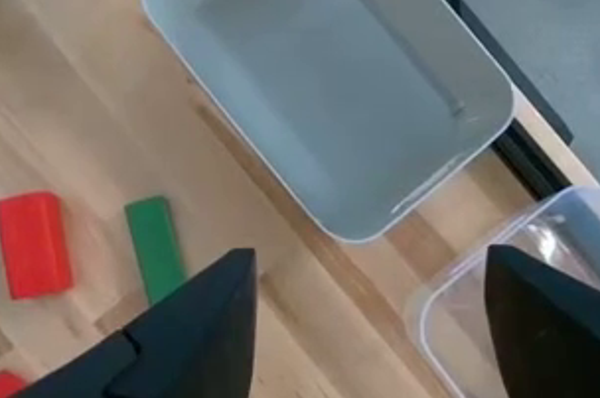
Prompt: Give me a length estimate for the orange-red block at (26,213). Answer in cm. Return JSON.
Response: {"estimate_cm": 5.9}

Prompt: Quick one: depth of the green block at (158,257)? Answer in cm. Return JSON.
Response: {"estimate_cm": 39.6}

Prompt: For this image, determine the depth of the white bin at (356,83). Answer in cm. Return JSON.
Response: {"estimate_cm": 43.9}

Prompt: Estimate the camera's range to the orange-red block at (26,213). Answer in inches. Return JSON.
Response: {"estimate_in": 14.8}

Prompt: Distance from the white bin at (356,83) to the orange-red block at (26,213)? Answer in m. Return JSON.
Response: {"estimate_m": 0.224}

